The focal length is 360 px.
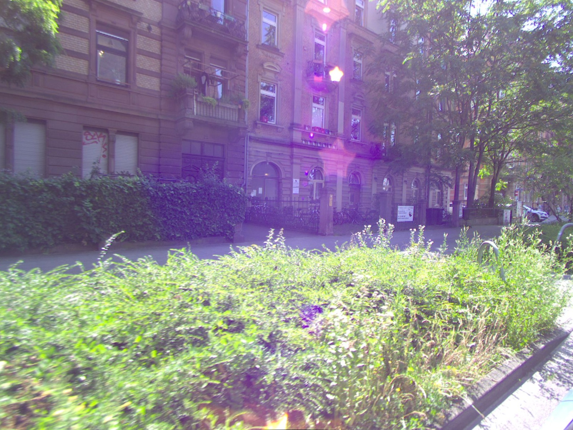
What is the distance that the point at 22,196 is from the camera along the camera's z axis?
757 cm

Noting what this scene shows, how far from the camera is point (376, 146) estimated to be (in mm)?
23901

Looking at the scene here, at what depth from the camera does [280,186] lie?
19616mm

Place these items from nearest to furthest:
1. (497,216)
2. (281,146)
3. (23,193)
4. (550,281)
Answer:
(550,281) < (23,193) < (281,146) < (497,216)

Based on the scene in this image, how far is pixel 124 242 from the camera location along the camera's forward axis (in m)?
8.90

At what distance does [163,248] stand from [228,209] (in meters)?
2.26

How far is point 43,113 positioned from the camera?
12.7 metres

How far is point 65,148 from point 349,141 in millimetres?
15552

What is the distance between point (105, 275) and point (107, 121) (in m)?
9.68

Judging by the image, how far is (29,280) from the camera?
5720 millimetres

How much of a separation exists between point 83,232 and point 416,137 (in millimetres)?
15413

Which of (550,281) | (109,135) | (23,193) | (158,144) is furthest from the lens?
(158,144)

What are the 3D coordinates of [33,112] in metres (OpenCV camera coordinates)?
(-8.66, -3.40, 12.51)

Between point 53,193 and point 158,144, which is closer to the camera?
point 53,193

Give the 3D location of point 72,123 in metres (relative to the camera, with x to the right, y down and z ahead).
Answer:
(-7.80, -3.22, 13.24)

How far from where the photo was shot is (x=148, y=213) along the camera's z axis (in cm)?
910

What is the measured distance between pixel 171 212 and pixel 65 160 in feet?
21.2

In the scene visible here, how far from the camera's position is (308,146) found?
791 inches

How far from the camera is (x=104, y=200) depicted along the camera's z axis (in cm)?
840

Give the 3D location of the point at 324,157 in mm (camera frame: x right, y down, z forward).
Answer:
(2300, -3271, 21029)

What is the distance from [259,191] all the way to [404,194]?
13011 mm

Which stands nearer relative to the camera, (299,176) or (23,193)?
(23,193)

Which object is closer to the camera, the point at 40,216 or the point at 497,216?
the point at 40,216
